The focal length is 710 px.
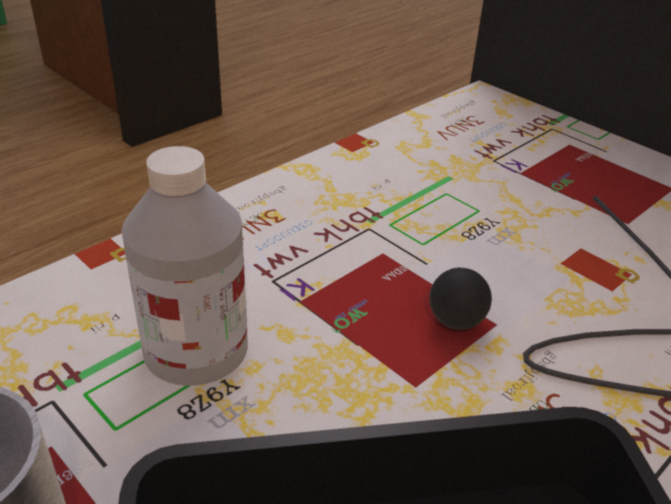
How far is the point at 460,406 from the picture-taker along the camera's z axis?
43.1cm

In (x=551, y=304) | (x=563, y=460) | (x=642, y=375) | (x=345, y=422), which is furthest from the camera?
(x=551, y=304)

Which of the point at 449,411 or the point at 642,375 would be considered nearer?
the point at 449,411

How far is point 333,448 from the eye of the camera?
34.0 cm

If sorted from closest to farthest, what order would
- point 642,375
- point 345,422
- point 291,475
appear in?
point 291,475, point 345,422, point 642,375

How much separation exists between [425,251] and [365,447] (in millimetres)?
238

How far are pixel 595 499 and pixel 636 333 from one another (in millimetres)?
152

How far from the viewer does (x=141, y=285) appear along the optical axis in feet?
1.302

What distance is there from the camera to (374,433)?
34.2 cm

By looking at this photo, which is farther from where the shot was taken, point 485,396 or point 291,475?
point 485,396

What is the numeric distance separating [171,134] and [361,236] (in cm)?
189.5

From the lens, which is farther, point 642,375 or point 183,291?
point 642,375

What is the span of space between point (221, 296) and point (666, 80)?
1.613 feet

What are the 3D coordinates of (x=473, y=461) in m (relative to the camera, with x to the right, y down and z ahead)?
(0.070, 0.107, 0.364)

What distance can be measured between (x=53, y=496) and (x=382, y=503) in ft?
0.530

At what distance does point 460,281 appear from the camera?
0.463 metres

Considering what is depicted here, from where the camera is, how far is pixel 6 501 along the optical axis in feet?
0.926

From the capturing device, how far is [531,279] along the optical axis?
1.746ft

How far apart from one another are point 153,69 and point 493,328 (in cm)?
191.9

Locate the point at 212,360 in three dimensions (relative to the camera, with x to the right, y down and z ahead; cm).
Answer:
(-7.4, 6.5, 42.9)

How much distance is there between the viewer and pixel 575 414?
35.6cm

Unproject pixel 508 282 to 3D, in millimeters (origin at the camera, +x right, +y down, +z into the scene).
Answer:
(128, 23, 528)

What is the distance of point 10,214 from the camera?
6.379 ft
